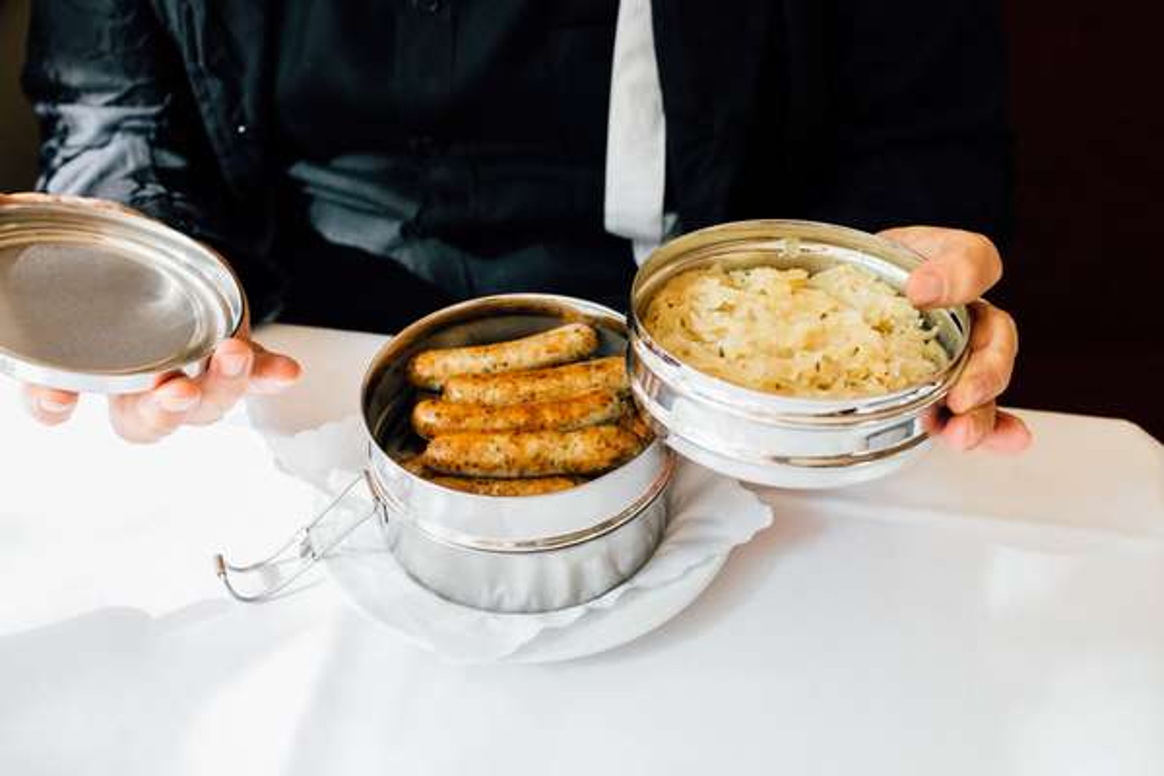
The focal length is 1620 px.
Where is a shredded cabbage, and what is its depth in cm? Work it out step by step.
Location: (796, 330)
Edge pixels: (648, 311), (943, 350)
Apparent size = √((943 - 648)² + (350 - 311)²) = 298 px
Real size ≈ 13.0 cm
Distance = focal length × real size / apparent size = 1620 × 13.0 / 298 = 70.7 cm
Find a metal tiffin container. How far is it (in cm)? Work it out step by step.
Location: (470, 522)
Edge pixels: (218, 561), (672, 468)
Apparent size = √((672 - 218)² + (561 - 468)²) = 463 px
Real size ≈ 20.4 cm
Distance = focal length × real size / apparent size = 1620 × 20.4 / 463 = 71.4 cm
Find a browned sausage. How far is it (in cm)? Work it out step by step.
Location: (532, 452)
Edge pixels: (423, 456), (641, 447)
Apparent size = √((641 - 423)² + (456 - 447)²) = 218 px
Real size ≈ 9.7 cm
Distance = focal length × real size / apparent size = 1620 × 9.7 / 218 = 72.1 cm
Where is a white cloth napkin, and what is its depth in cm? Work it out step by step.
Location: (484, 631)
Edge pixels: (340, 549), (767, 526)
Apparent size = √((767 - 340)² + (549 - 526)²) = 428 px
Real size ≈ 19.7 cm
Distance = focal length × real size / apparent size = 1620 × 19.7 / 428 = 74.6 cm
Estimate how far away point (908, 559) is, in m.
0.760
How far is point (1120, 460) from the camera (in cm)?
79.7
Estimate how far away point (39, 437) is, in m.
0.818
